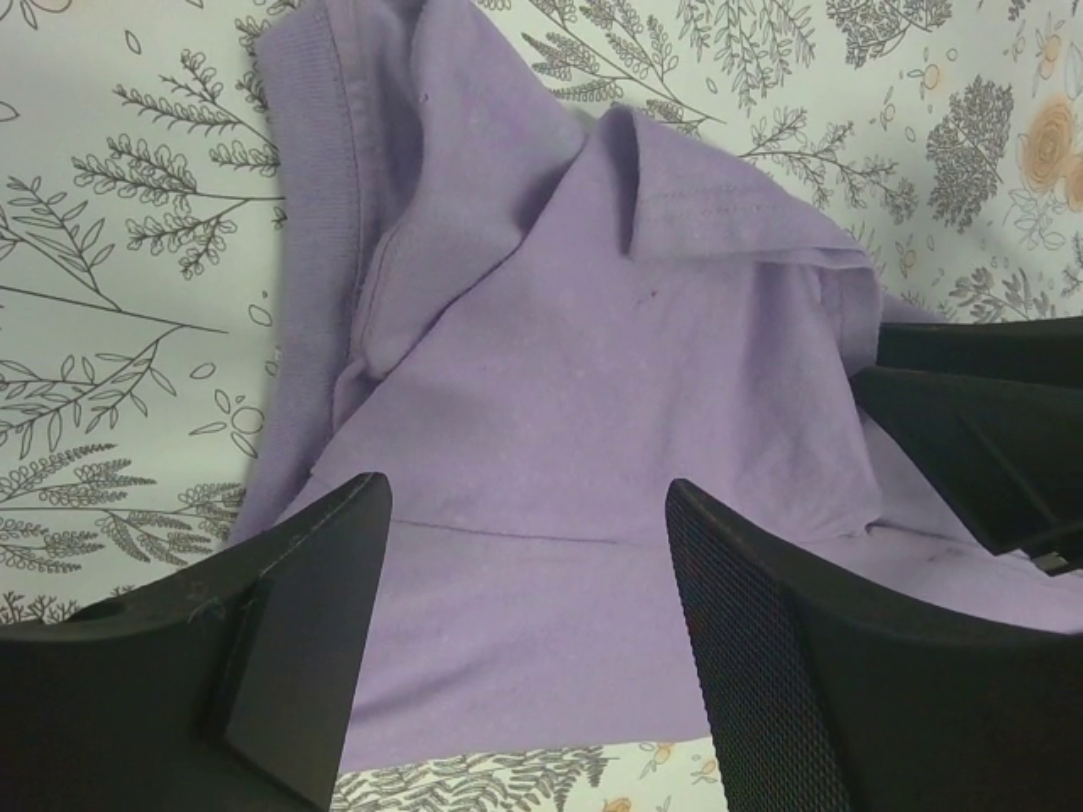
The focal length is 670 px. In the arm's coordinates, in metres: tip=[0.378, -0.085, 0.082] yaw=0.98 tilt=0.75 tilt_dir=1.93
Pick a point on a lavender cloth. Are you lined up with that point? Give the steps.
Lavender cloth: at (547, 320)
Where the gripper would land, going straight down: (440, 429)
Offset right in the picture ≈ 0.033 m
Offset up in the picture ≈ 0.030 m
Picture right, in the arm's axes = (cos(yaw), sin(yaw)) = (cos(0.98), sin(0.98)) = (0.557, 0.830)
Picture up, in the arm's axes = (-sin(yaw), cos(yaw)) = (-0.830, 0.557)
Move = offset right * picture right + offset up * picture up = 0.033 * (0.557, 0.830) + 0.030 * (-0.830, 0.557) = (-0.007, 0.044) m
Goal = tip + move = (0.378, -0.085) + (-0.007, 0.044) = (0.371, -0.041) m
Distance to move = sqrt((-0.007)^2 + 0.044^2) = 0.045 m
Lined up (within 0.02 m)? 0.045 >= 0.02, so no
